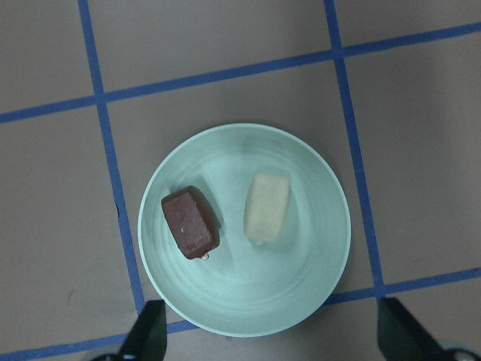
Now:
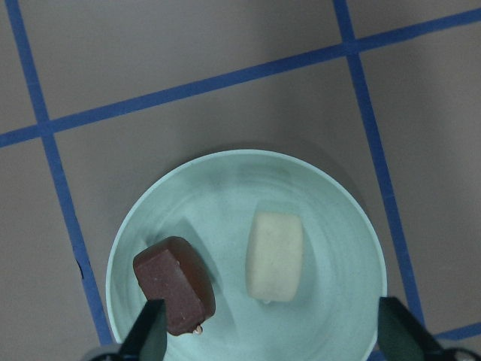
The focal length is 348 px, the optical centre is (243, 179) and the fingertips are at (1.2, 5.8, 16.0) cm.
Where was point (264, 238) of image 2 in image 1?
[259, 189]
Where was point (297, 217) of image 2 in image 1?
[286, 180]
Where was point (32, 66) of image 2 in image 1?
[94, 50]
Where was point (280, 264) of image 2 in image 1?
[269, 209]
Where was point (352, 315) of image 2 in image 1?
[324, 261]
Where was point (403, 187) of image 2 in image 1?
[371, 165]
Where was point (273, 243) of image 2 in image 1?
[266, 193]
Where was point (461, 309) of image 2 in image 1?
[413, 266]
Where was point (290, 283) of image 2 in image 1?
[276, 224]
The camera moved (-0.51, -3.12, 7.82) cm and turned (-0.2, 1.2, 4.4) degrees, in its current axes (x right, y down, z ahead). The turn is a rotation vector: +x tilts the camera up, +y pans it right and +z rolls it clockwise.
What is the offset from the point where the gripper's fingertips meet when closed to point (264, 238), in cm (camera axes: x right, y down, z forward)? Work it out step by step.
In image 1: (259, 189)
Lens distortion: small
Corrected for the turn = (259, 189) rotated by (0.2, -1.2, -4.4) degrees = (252, 187)
Shift in y = 187 - 238 = -51 px
Pixels from centre = 187 - 179 = 8 px
Depth = (focal length × move down - pixels from centre × move ahead) / shift = (348 × (-3.12) - 8 × 7.82) / (-51) = (-1085.76 - 62.56) / (-51) = -1148.32 / (-51) = 22.5 cm
Right of the camera = (x - centre x) × depth / focal length = (264 - 243) × 22.5 / 348 = 1.4 cm
Down from the camera = (y - centre y) × depth / focal length = (238 - 179) × 22.5 / 348 = 3.8 cm
From the fingertips = (right, down, depth) - fingertips = (1.4, 3.8, 22.5) - (1.2, 5.8, 16.0) = (0.2, -2.0, 6.5) cm
Would the fingertips close on that exact spot? no
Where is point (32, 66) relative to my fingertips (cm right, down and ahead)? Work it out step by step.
In image 1: (94, 50)
Lens distortion: small
Corrected for the turn = (94, 50) rotated by (0.2, -1.2, -4.4) degrees = (75, 60)
Shift in x = 75 - 32 = 43 px
Pixels from centre = 75 - 243 = -168 px
Depth = (focal length × move right - pixels from centre × move ahead) / shift = (348 × (-0.51) - (-168) × 7.82) / 43 = (-177.48 - (-1313.76)) / 43 = 1136.28 / 43 = 26.4 cm
Right of the camera = (x - centre x) × depth / focal length = (32 - 243) × 26.4 / 348 = -16.0 cm
Down from the camera = (y - centre y) × depth / focal length = (66 - 179) × 26.4 / 348 = -8.6 cm
From the fingertips = (right, down, depth) - fingertips = (-16.0, -8.6, 26.4) - (1.2, 5.8, 16.0) = (-17.2, -14.4, 10.4) cm
Would the fingertips close on that exact spot? no
